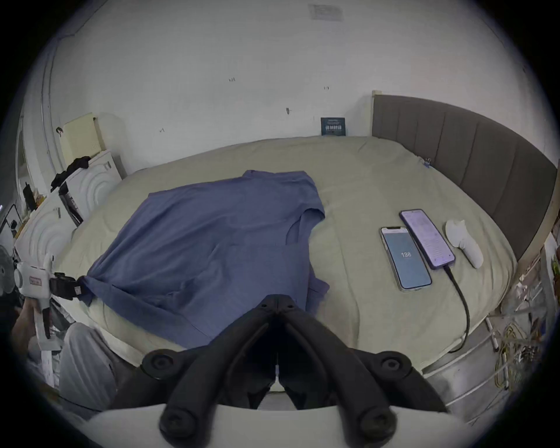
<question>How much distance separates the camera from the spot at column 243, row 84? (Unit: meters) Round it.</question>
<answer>I'd say 0.81 meters.</answer>
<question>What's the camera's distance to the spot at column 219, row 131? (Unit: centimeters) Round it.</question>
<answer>Approximately 101 centimeters.</answer>
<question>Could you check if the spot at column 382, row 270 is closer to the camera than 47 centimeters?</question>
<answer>Yes.</answer>
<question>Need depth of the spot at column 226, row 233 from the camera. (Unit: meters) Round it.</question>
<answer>Around 0.32 meters.</answer>
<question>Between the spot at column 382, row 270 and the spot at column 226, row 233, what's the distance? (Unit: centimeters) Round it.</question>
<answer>It comes to 30 centimeters.</answer>
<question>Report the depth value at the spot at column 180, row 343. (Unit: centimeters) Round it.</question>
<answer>It's about 16 centimeters away.</answer>
